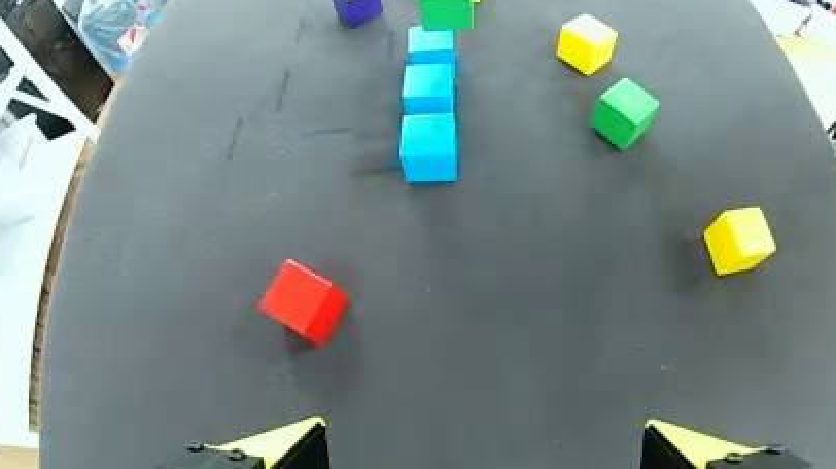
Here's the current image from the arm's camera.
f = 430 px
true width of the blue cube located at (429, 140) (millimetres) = 31
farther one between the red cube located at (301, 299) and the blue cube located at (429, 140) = blue cube
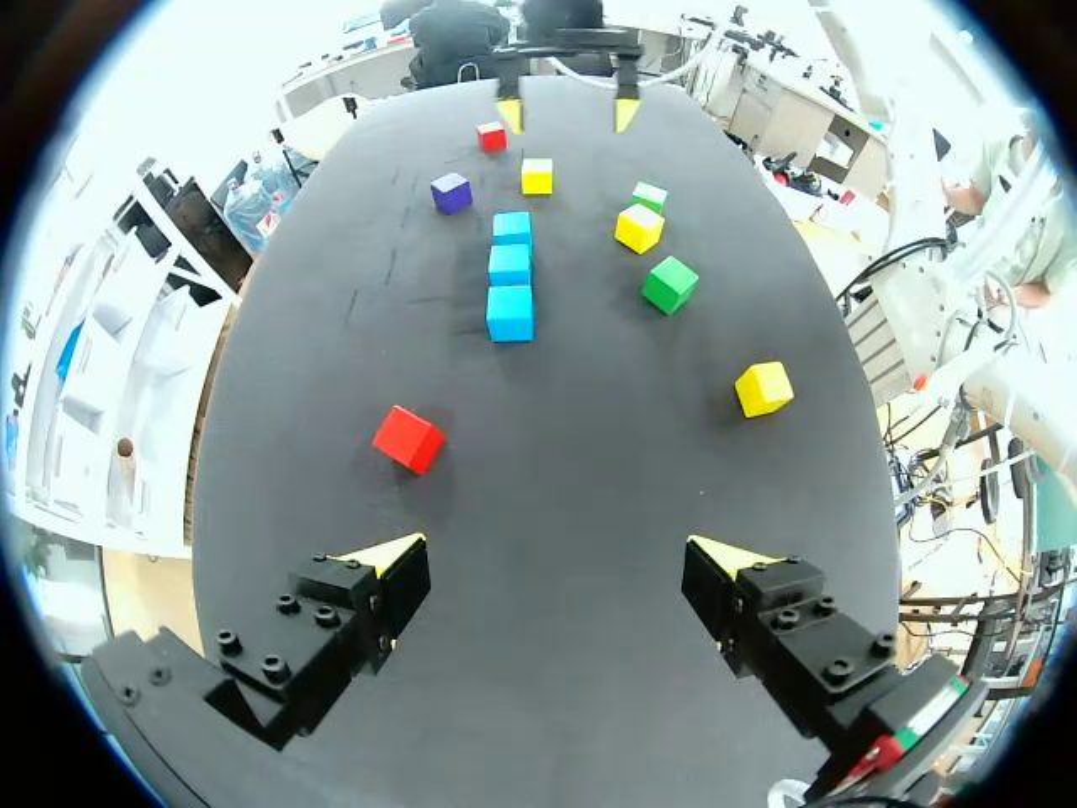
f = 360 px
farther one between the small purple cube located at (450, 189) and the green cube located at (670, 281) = small purple cube
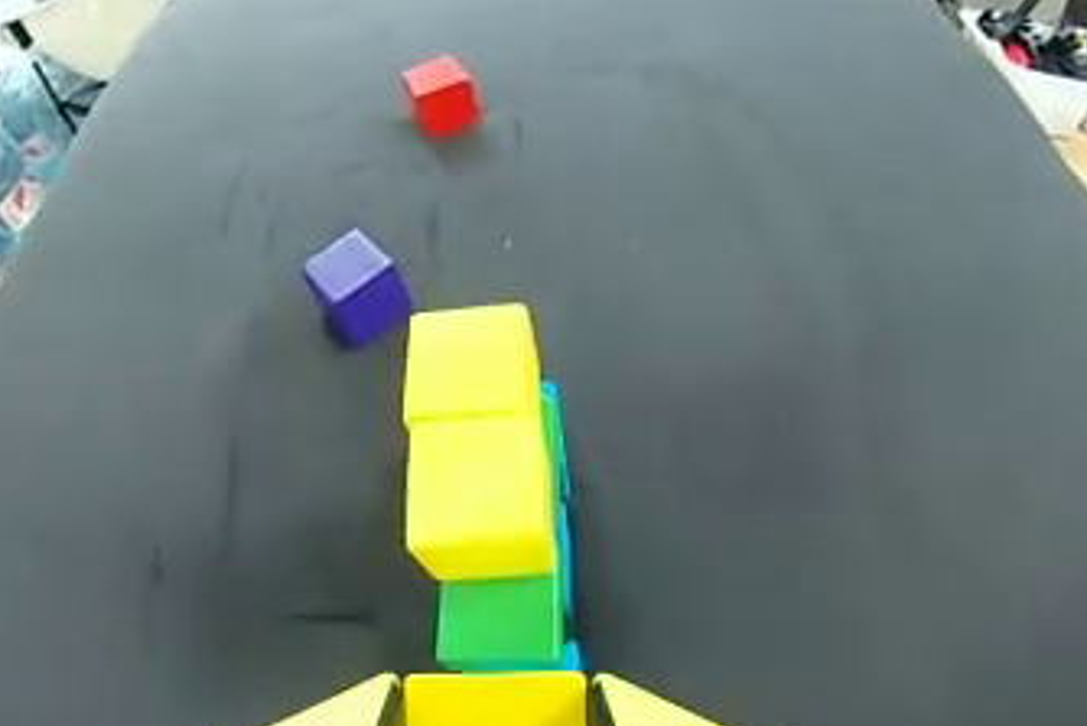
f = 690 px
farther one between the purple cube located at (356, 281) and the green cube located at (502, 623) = purple cube
